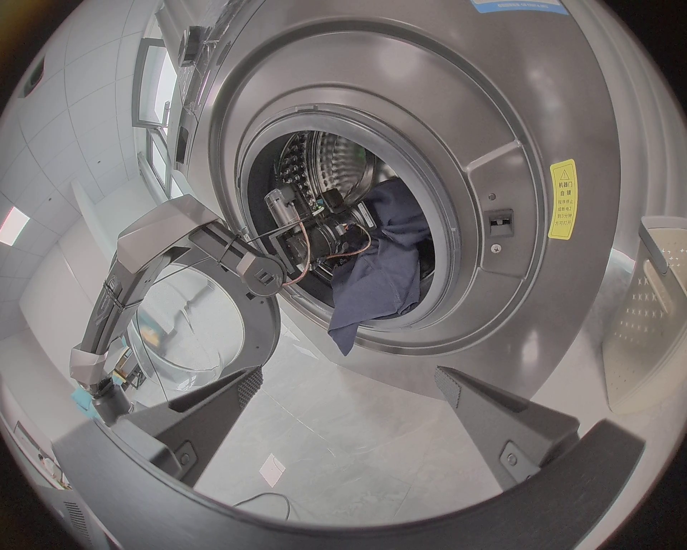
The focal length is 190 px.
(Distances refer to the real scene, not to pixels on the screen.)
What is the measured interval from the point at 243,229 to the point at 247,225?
46 millimetres

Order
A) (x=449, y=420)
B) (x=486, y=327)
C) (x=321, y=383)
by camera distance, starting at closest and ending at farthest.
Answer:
(x=486, y=327)
(x=449, y=420)
(x=321, y=383)

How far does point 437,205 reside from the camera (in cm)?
12.7

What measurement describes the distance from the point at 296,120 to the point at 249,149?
0.285 feet

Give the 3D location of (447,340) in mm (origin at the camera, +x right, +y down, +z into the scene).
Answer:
(143, 92, 228)

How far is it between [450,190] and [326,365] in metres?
0.69

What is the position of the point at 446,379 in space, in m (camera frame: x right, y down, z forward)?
(0.056, 0.057, 0.084)

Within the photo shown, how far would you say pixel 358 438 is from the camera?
15.53 inches

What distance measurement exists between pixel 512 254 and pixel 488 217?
0.04 m

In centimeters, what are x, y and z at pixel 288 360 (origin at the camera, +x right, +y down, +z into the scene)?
(-24.7, 38.8, 77.0)

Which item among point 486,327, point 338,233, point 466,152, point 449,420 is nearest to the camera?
point 466,152

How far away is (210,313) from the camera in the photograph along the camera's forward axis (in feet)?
1.10

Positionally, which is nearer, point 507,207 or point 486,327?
point 507,207

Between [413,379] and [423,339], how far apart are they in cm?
18.5

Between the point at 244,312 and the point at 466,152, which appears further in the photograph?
the point at 244,312

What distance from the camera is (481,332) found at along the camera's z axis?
181 mm

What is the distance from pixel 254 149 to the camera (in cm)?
17.5

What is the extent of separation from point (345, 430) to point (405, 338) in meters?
0.38

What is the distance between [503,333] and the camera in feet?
0.53

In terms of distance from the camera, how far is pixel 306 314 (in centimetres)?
43.0

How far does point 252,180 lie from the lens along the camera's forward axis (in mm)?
224

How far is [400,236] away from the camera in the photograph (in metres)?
0.25

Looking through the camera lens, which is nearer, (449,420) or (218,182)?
(218,182)
